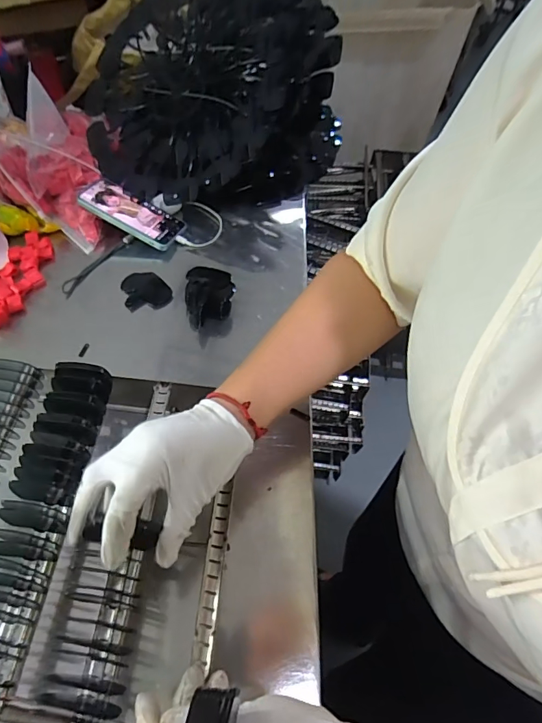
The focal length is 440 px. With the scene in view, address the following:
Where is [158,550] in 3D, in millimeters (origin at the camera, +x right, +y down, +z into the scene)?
(-87, 145, 315)

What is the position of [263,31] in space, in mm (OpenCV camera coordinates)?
(-21, -495, 711)

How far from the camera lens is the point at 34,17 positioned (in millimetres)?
808

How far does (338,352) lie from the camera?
0.409 metres

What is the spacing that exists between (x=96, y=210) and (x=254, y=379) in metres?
0.444

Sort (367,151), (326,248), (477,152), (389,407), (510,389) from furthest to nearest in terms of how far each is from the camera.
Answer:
1. (389,407)
2. (367,151)
3. (326,248)
4. (477,152)
5. (510,389)

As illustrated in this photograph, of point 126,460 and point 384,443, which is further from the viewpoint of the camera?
point 384,443

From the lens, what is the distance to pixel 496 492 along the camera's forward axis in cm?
26.3

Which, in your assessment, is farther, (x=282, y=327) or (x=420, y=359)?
(x=282, y=327)

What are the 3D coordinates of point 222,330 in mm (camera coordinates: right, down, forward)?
(-71, -38, 602)

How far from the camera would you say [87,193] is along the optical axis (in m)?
0.655

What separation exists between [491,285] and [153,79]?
0.638 m

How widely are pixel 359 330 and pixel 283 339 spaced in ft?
0.229

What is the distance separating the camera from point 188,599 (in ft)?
1.512

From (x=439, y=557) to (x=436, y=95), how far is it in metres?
1.361

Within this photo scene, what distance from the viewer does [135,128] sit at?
727 mm

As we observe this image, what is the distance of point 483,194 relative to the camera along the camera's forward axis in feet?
0.882

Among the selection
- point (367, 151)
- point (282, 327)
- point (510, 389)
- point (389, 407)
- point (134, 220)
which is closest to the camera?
point (510, 389)

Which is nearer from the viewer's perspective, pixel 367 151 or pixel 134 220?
pixel 134 220

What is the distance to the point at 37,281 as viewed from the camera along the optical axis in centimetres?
60.3

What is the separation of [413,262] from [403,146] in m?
1.222

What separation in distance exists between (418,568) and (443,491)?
0.714 feet

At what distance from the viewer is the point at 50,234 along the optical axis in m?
0.673
